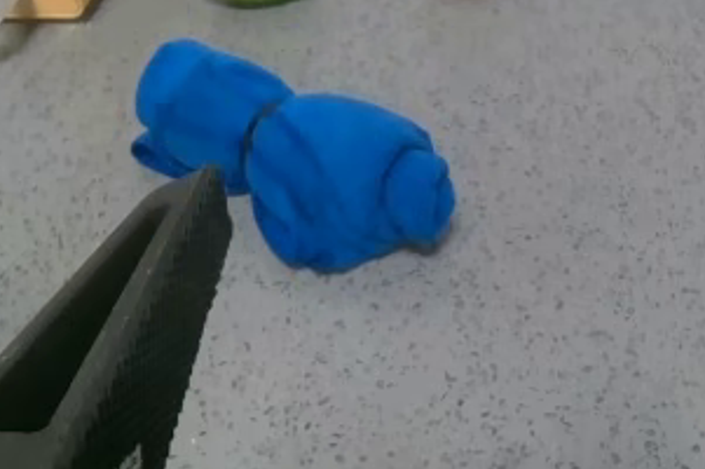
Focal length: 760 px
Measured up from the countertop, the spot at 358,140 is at 5.0 cm.
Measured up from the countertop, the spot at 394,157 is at 4.8 cm.
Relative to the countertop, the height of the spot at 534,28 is 0.0 cm.
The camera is 25.8 cm above the countertop.
